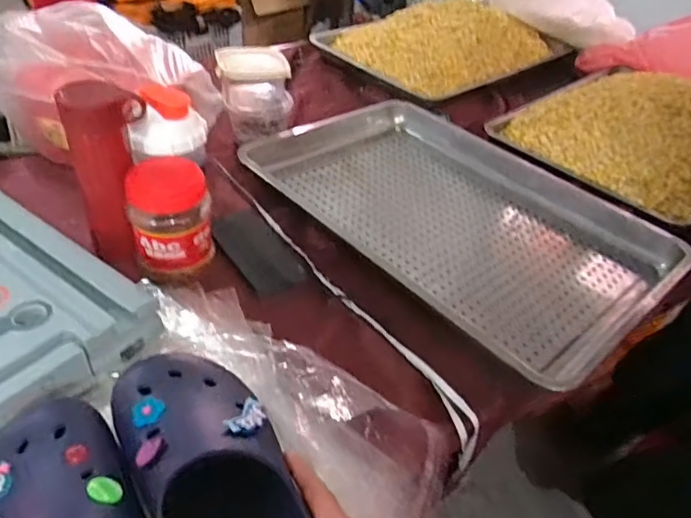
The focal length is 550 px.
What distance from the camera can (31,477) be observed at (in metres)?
0.40

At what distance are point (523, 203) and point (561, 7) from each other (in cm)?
74.9

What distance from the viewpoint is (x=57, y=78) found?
30.86 inches

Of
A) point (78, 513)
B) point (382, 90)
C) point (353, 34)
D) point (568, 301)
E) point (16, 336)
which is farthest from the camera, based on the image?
point (353, 34)

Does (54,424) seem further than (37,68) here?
No

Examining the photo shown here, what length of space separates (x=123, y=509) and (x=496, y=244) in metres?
0.62

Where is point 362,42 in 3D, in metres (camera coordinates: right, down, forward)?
(0.043, -0.539, 1.355)

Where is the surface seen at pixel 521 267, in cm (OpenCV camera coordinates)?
(25.8, 1.3, 79.8)

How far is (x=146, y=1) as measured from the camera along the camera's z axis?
7.973ft

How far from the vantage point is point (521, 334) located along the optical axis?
0.68m

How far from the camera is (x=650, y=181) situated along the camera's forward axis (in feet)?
3.07

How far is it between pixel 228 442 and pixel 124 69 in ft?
2.12

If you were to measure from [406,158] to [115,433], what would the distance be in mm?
712

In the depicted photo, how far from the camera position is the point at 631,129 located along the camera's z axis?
38.61 inches

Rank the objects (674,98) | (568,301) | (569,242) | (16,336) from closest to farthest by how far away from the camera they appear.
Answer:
(16,336) → (568,301) → (569,242) → (674,98)

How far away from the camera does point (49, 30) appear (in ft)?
2.69

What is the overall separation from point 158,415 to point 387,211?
52.0 centimetres

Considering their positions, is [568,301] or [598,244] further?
[598,244]

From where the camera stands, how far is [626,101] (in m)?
1.04

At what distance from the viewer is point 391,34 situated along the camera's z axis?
1.32 metres

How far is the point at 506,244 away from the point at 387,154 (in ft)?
1.02

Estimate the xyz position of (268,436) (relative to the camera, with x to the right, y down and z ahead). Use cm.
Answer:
(-6.2, 14.2, 44.9)
